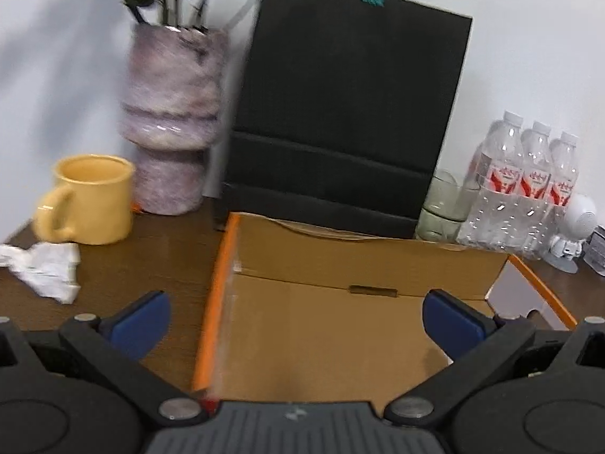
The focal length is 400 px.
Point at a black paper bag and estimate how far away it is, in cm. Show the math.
Pixel: (346, 106)
Opposite edges: (239, 90), (444, 138)
Size in pixels = √((444 − 239)² + (138 − 90)²) = 211 px
Real size ≈ 25.3 cm
Distance = focal length × real size / size in pixels = 400 × 25.3 / 211 = 48.0 cm
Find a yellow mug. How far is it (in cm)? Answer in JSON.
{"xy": [91, 197], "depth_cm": 38.0}
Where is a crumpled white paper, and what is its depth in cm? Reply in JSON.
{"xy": [34, 265], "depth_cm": 31.8}
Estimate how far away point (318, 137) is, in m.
0.470
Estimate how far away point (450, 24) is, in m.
0.410
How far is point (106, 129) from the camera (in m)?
0.571
